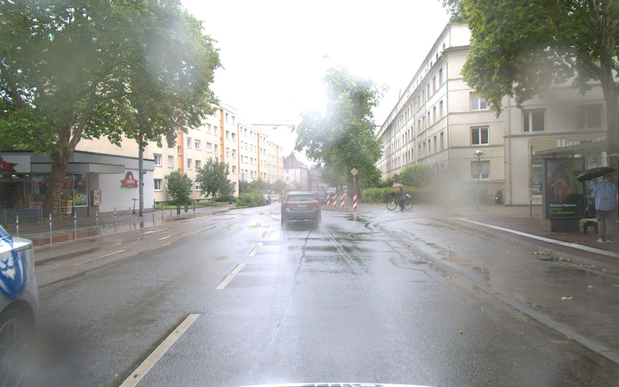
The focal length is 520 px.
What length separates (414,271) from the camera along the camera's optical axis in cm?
1048

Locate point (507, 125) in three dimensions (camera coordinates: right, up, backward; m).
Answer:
(13.99, 4.49, -37.64)

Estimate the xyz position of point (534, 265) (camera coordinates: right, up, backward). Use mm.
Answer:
(4652, -1514, -10997)

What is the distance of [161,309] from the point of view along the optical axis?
6.77 meters

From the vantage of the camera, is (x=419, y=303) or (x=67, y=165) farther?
(x=67, y=165)

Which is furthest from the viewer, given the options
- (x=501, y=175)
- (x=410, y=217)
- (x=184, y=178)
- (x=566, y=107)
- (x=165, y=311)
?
(x=184, y=178)

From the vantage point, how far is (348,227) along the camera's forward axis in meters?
37.3

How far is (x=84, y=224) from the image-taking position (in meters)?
29.3

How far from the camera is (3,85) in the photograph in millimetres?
34844

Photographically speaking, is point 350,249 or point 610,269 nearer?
point 610,269

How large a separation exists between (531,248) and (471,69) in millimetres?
6319

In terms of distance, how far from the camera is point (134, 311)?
6.68m

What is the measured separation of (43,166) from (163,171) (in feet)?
95.2

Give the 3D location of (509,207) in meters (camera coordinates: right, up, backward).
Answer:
(13.05, -1.09, -34.88)

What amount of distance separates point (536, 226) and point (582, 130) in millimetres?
21330

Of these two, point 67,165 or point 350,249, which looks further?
point 350,249

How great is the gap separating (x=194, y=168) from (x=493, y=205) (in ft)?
150

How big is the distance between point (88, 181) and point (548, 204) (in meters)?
30.5

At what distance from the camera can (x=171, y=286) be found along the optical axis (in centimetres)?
853

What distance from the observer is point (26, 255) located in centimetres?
398

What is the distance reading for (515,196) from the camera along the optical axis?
37482 millimetres

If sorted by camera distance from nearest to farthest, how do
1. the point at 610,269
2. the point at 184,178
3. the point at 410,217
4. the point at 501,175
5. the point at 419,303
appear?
the point at 419,303 < the point at 610,269 < the point at 410,217 < the point at 501,175 < the point at 184,178

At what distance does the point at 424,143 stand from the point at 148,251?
53.6 m
